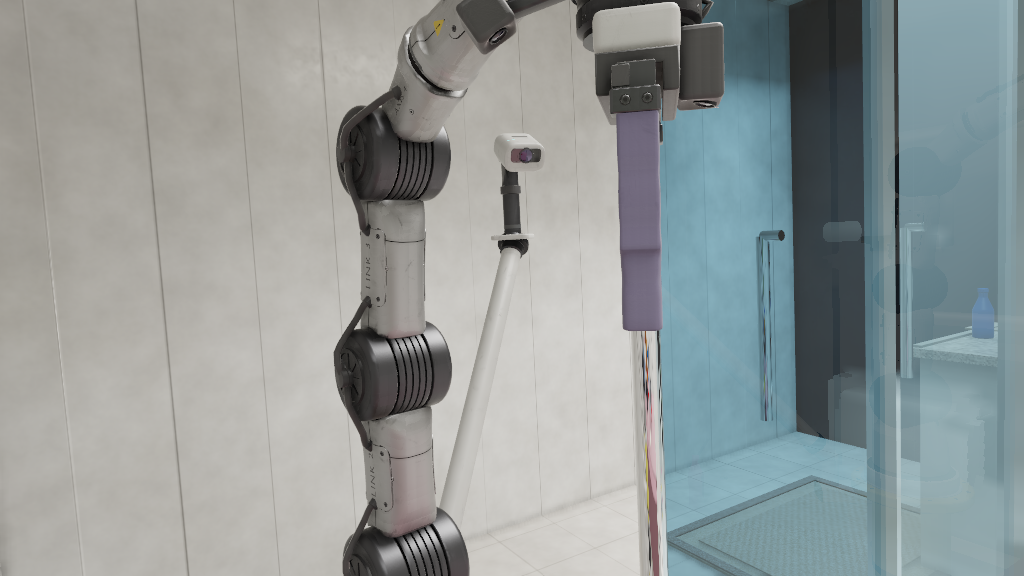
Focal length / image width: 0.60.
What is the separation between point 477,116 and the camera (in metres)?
2.732

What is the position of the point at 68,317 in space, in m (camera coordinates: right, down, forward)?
(-1.414, 0.094, 1.986)

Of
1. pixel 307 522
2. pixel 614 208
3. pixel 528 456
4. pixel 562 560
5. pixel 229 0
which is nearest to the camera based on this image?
pixel 229 0

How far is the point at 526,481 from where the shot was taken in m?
2.937

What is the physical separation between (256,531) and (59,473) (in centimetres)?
66.8

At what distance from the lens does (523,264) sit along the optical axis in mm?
2885

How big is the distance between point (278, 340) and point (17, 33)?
1236mm

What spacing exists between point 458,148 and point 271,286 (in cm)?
96.8

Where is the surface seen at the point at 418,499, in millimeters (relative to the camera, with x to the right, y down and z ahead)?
(-81, 184, 542)

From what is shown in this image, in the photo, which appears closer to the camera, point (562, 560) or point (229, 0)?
point (229, 0)

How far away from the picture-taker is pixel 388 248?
511 millimetres

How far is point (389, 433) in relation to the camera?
0.528 metres

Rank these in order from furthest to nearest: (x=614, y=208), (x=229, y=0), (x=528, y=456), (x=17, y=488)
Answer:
(x=614, y=208) → (x=528, y=456) → (x=229, y=0) → (x=17, y=488)

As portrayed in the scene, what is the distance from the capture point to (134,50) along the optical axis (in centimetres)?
205.5

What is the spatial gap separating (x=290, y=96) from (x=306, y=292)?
73.3cm

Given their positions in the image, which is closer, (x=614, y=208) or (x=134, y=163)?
(x=134, y=163)

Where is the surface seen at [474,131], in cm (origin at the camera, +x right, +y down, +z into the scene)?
(-16.4, -68.5, 272.7)

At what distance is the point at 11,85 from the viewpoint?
189.2 cm

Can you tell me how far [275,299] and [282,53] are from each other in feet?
2.981

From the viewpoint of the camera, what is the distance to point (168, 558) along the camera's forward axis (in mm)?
2159

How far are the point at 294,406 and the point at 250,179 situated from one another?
858 mm

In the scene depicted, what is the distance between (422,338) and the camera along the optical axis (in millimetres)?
544

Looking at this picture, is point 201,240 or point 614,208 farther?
point 614,208
